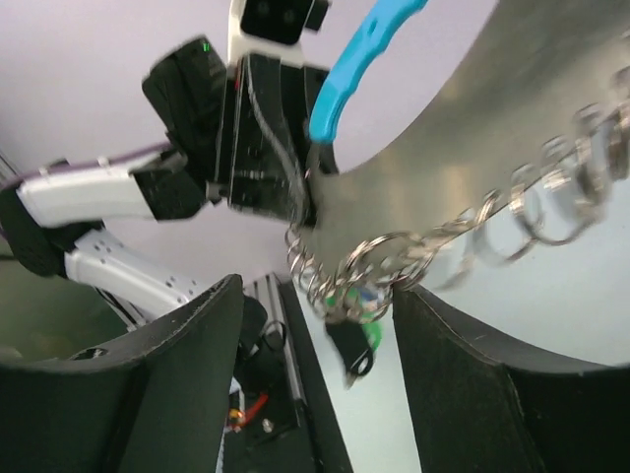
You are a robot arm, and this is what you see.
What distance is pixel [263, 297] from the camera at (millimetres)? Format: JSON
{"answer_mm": 777}
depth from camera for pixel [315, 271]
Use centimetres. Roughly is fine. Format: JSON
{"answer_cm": 19}
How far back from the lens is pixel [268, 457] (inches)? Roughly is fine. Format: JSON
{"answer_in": 18}
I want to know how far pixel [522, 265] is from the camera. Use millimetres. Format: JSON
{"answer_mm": 530}
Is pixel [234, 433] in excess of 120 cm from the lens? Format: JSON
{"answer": false}
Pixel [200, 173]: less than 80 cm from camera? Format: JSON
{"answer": true}
